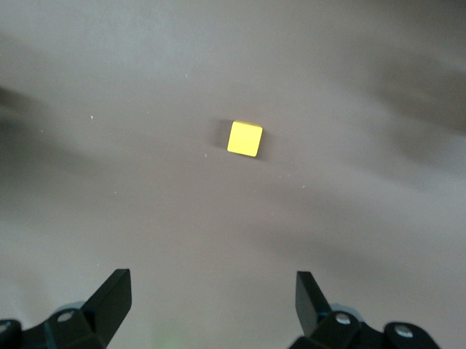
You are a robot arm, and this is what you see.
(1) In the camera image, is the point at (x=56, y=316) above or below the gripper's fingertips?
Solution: The point at (x=56, y=316) appears below the gripper's fingertips in the camera image.
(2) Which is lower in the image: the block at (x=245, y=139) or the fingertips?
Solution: In the image, the fingertips appear lower than the block at (x=245, y=139).
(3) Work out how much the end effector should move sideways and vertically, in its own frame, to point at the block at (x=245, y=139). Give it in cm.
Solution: Go 3.2 cm right and 8.4 cm up.
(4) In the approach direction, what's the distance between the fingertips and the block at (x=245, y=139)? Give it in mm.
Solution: I'd say 314 mm.
